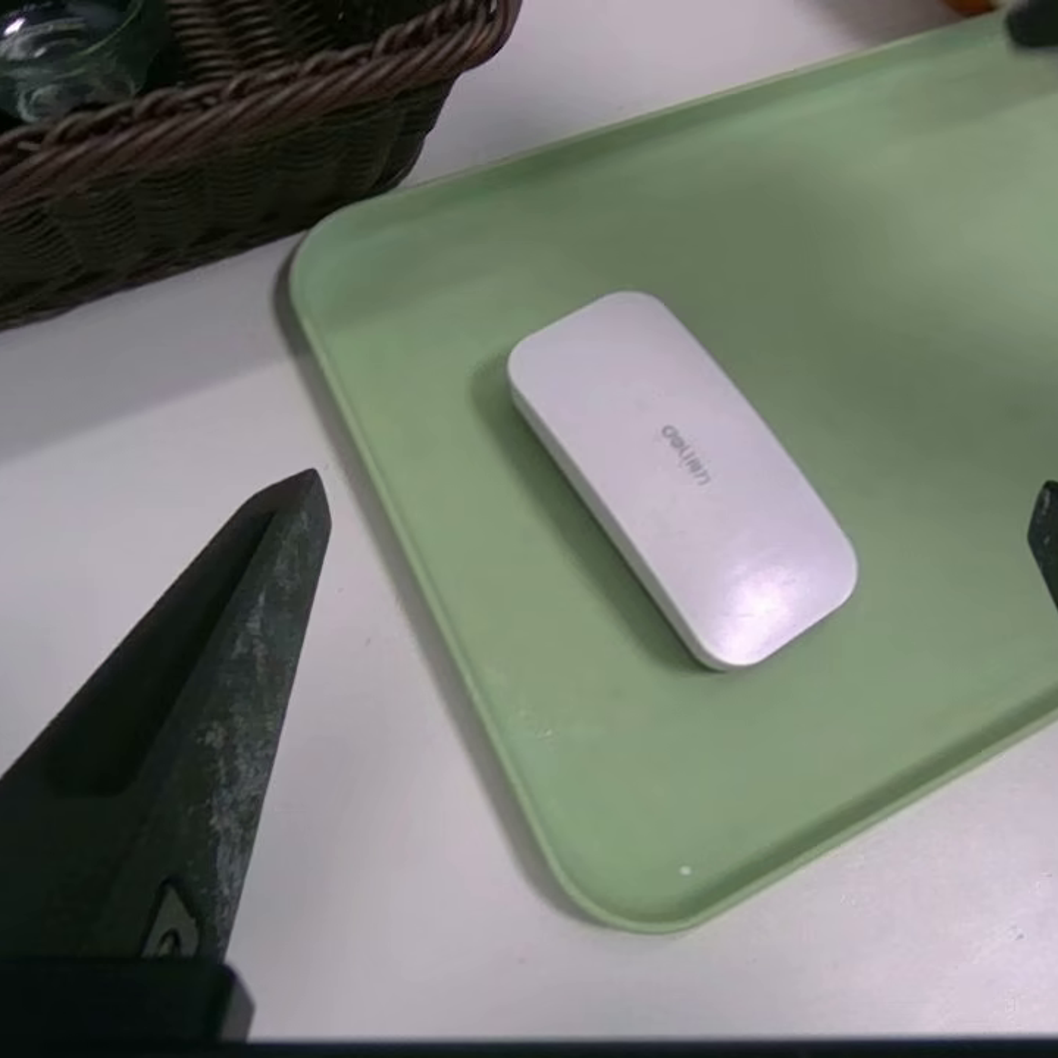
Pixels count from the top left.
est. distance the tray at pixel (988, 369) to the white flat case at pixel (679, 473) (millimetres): 147
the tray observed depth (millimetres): 360
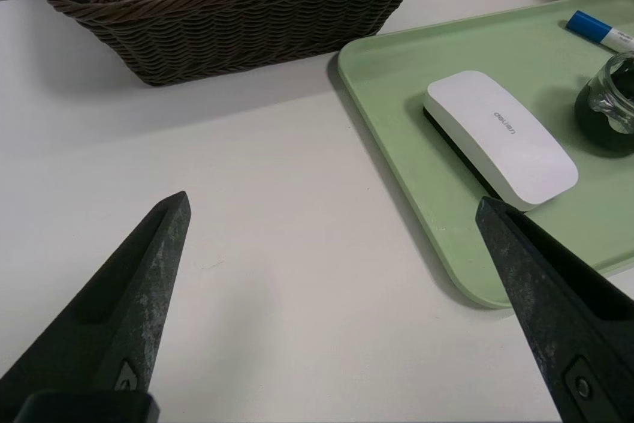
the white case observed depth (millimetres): 287
